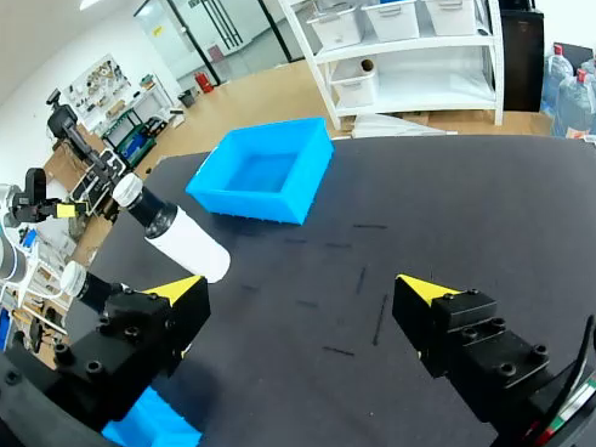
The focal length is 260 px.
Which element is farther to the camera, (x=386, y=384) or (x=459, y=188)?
(x=459, y=188)

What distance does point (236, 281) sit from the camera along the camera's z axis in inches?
14.20

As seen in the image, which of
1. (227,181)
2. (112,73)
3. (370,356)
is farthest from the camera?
(112,73)

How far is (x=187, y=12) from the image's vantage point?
280.5 cm

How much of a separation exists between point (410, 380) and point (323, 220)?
0.24 metres

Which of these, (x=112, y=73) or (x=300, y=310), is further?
(x=112, y=73)

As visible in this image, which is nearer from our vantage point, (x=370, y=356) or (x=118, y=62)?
(x=370, y=356)

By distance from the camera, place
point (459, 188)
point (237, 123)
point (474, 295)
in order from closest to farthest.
point (474, 295) → point (459, 188) → point (237, 123)

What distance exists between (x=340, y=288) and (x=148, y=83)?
498.5 cm

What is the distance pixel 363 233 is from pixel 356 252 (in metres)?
0.03

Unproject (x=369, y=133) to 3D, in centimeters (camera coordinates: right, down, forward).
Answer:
(42.6, -53.3, 141.9)

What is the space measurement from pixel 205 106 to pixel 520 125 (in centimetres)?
393.1

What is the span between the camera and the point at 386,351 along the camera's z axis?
229mm

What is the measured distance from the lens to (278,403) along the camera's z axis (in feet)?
0.77

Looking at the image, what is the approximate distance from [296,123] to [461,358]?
0.42 meters

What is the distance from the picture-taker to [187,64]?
3.73m

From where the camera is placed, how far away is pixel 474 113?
123.7 cm

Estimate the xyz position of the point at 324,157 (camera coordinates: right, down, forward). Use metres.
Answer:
(0.042, -0.105, 0.399)

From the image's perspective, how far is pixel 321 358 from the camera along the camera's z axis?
253 mm

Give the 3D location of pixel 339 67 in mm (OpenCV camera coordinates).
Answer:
(273, -1051, 1493)

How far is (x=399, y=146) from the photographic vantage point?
377 millimetres

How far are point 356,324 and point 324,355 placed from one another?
4.8 cm

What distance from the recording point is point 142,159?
3.37 meters
